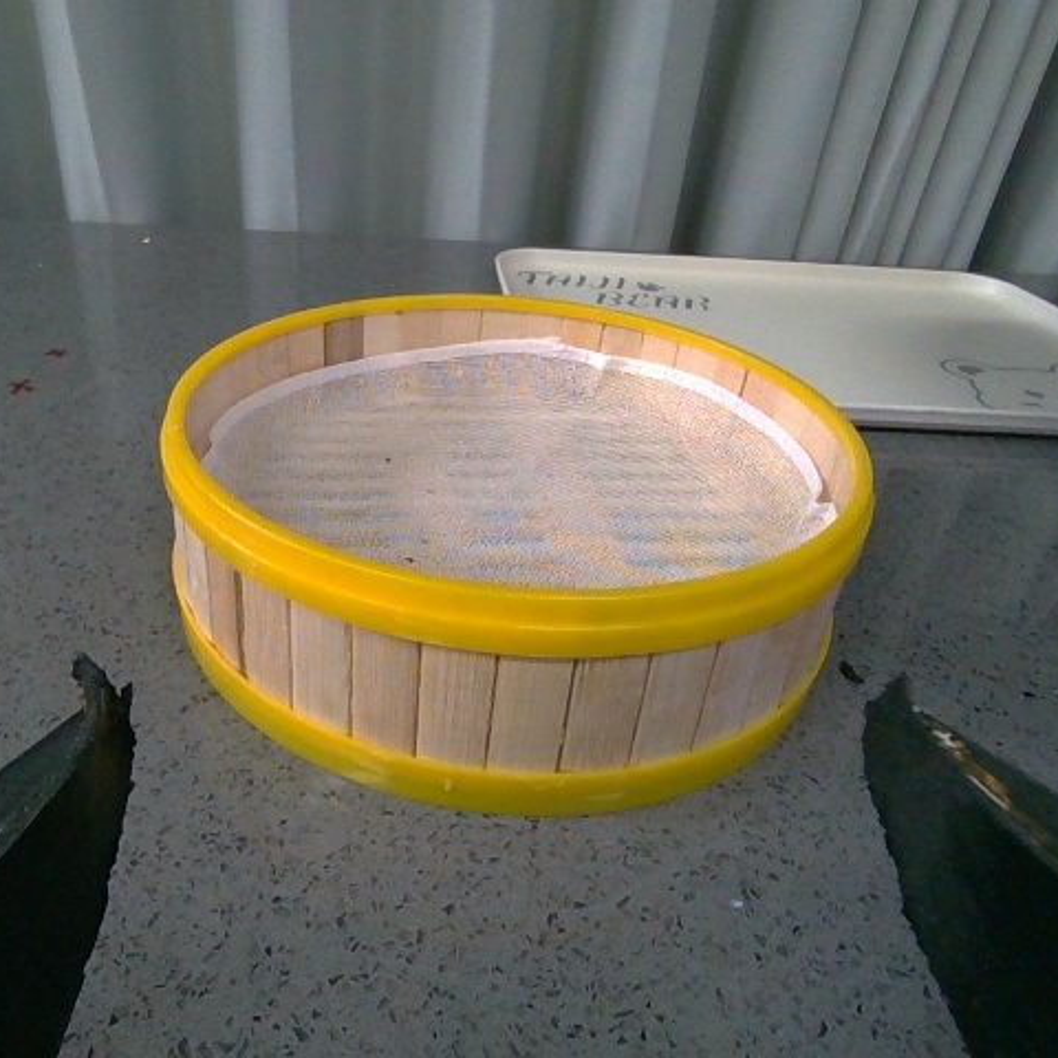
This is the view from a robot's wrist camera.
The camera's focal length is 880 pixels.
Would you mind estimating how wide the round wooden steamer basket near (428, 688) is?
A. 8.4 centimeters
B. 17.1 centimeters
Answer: B. 17.1 centimeters
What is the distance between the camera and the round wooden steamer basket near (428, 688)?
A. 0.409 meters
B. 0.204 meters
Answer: B. 0.204 meters
